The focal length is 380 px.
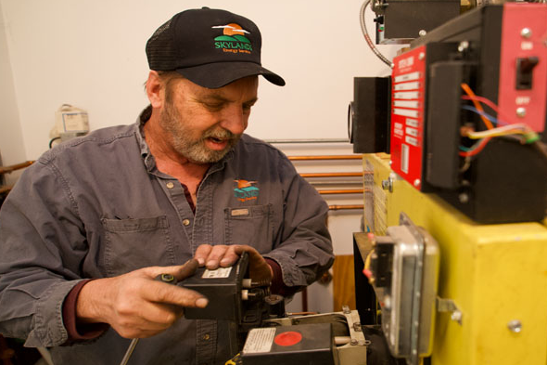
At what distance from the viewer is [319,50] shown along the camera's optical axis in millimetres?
1981

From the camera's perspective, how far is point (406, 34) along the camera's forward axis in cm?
99

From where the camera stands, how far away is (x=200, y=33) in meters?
0.96

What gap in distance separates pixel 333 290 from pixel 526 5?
75.0 inches

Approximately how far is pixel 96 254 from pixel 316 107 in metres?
1.37

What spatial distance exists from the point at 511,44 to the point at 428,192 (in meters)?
0.21

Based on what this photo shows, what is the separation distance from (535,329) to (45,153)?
114 cm

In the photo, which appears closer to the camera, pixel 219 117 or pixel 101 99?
pixel 219 117

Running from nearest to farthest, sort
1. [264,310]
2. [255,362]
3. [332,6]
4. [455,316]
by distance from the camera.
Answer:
1. [455,316]
2. [255,362]
3. [264,310]
4. [332,6]

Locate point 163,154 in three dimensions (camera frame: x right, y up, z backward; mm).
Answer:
(-331, 84, -1148)

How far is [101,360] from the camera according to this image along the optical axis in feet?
3.32

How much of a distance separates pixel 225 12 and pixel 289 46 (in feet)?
3.43

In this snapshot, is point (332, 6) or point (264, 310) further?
point (332, 6)

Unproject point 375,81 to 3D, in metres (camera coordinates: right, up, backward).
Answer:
(0.19, 0.19, -0.72)

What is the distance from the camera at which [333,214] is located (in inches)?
84.1

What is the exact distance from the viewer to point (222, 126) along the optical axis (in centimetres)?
102

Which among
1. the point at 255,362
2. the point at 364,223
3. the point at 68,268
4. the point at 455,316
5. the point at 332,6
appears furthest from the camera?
the point at 332,6

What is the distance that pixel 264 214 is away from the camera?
46.9 inches

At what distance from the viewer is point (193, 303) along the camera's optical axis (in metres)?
0.64

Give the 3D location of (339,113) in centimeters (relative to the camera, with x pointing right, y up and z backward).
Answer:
(36, 37, -204)

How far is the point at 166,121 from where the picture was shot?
1067mm

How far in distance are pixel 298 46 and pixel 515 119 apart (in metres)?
1.68

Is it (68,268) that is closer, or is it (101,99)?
(68,268)
